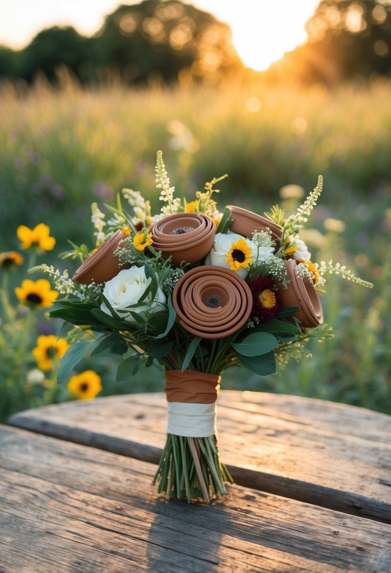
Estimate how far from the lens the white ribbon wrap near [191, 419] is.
Roughly 86.5 cm
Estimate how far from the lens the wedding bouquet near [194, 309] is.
Roughly 79.7 cm
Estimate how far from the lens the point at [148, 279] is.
Roughly 79.5 cm
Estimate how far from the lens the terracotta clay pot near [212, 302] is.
Roughly 81.6 cm
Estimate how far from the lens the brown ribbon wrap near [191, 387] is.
Roughly 86.3 cm
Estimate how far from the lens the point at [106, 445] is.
Roughly 105.6 cm
